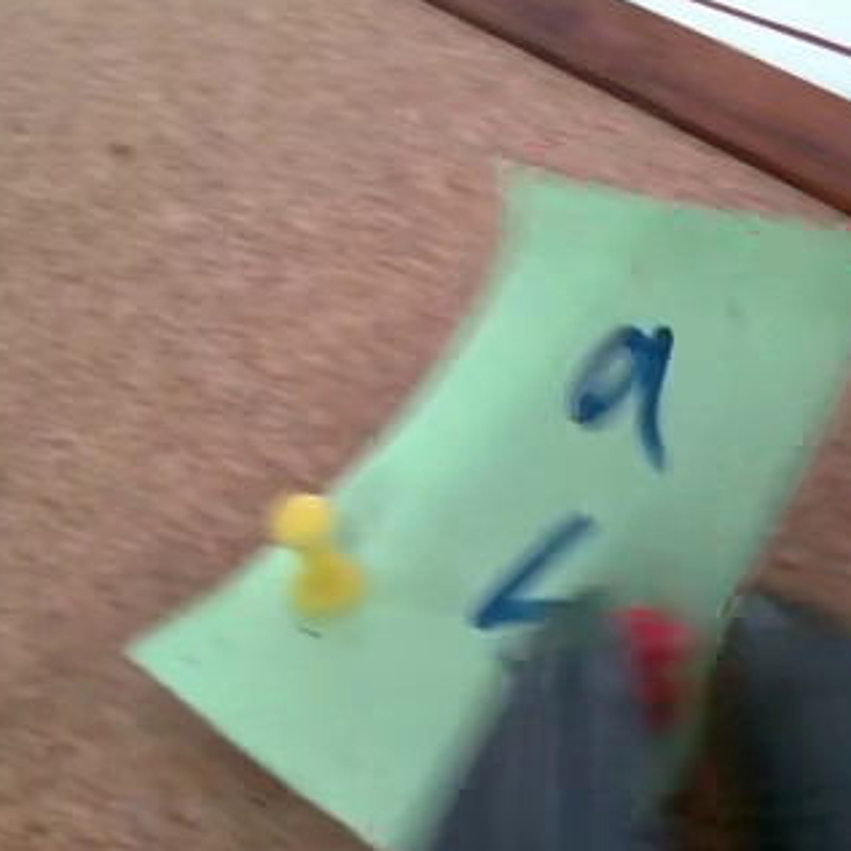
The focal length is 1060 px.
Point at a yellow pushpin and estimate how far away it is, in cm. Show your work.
Position in the image: (304, 522)
Endpoints: (296, 494), (336, 614)
Size in the image = √((336 − 296)² + (614 − 494)²) = 126 px
Real size ≈ 1.4 cm
Distance = focal length × real size ÷ size in the image = 1060 × 1.4 ÷ 126 = 11.8 cm
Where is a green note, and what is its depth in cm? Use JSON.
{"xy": [613, 428], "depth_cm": 12.3}
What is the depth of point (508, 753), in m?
0.08
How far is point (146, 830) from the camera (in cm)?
10.4
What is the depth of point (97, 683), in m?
0.11
